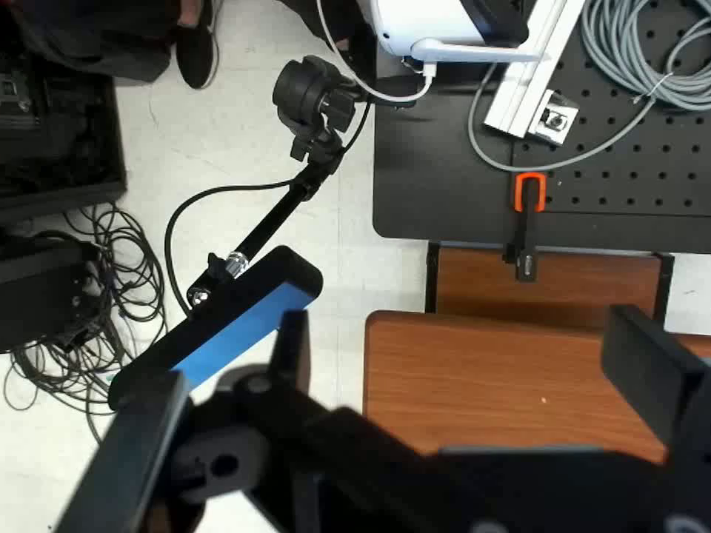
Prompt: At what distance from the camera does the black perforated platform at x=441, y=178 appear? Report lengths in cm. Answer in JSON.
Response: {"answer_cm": 59.0}

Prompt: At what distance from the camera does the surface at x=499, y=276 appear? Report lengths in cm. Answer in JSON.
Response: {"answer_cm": 118.3}

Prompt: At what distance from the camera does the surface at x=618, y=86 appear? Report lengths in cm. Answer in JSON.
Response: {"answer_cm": 52.3}

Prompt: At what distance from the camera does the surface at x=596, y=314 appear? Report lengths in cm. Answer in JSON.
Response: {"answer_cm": 112.5}

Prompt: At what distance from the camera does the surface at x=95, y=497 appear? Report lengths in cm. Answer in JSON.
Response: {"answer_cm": 8.4}

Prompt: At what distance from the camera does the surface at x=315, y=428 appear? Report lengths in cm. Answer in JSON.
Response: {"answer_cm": 9.3}

